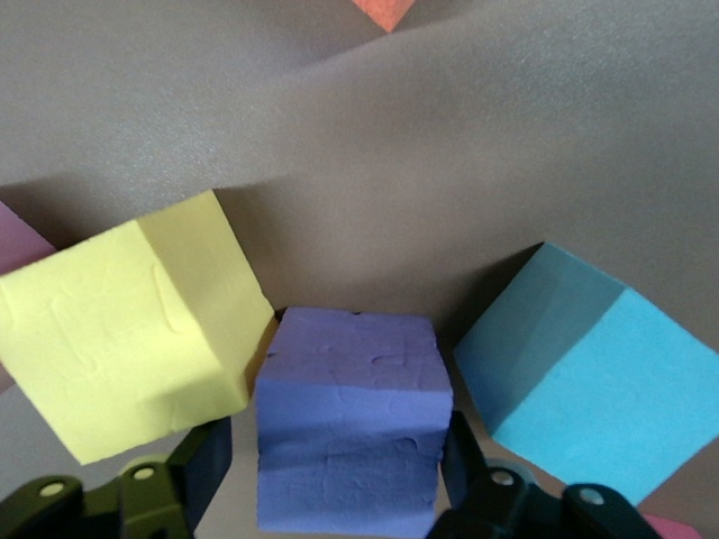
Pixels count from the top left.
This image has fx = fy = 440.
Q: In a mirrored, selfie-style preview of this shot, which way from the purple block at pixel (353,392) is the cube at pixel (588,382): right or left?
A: left
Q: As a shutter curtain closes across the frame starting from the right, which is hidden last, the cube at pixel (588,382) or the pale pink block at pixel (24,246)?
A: the pale pink block
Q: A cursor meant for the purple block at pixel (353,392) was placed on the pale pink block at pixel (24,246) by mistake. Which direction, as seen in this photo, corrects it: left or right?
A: right
